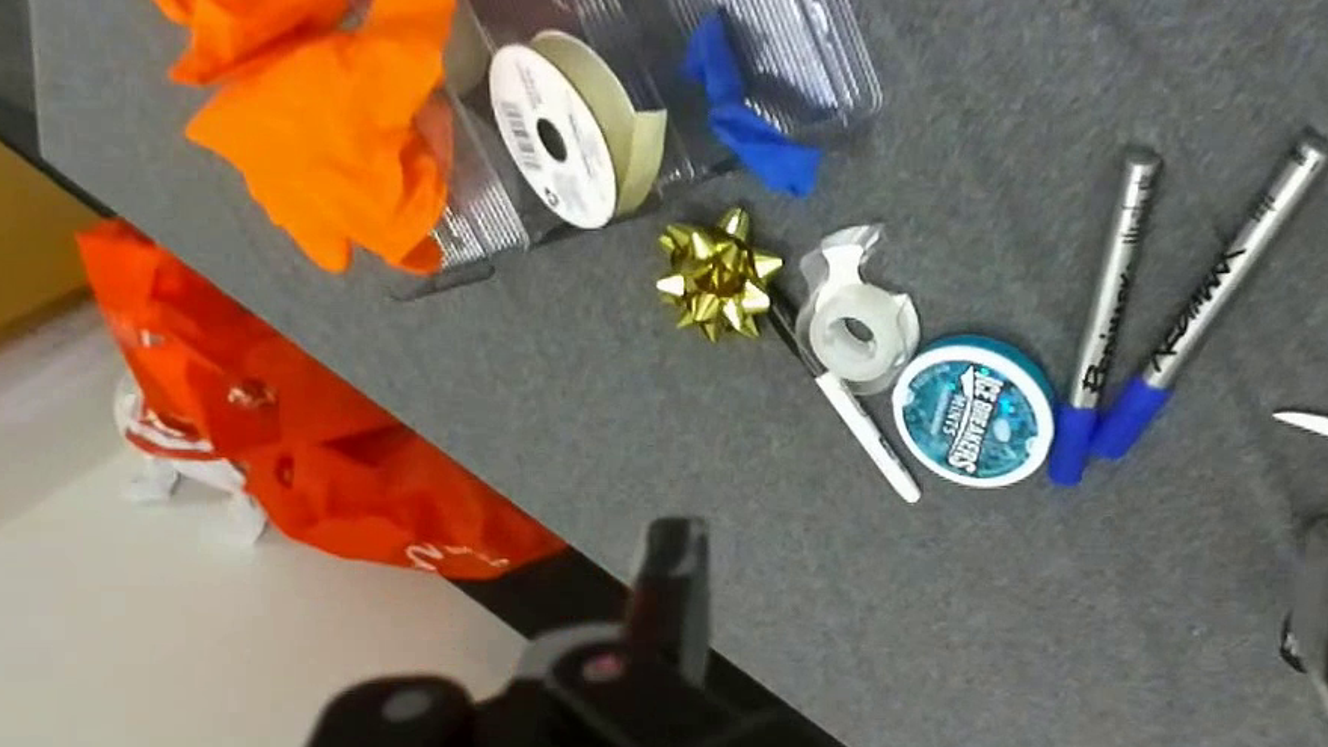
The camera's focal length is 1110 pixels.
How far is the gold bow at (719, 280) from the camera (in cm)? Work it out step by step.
True span ≈ 6.2 cm
Edges: (719, 218), (719, 335)
Apparent span = 335 − 218 = 117 px
Depth = focal length × true span ÷ apparent span = 1110 × 6.2 ÷ 117 = 58.8 cm
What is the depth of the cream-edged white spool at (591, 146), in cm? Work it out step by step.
True span ≈ 8.9 cm
Edges: (494, 61), (647, 195)
Apparent span = √((647 − 494)² + (195 − 61)²) = 203 px
Depth = focal length × true span ÷ apparent span = 1110 × 8.9 ÷ 203 = 48.7 cm
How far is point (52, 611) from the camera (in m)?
1.743
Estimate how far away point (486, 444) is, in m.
0.739
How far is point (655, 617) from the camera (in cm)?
12.8
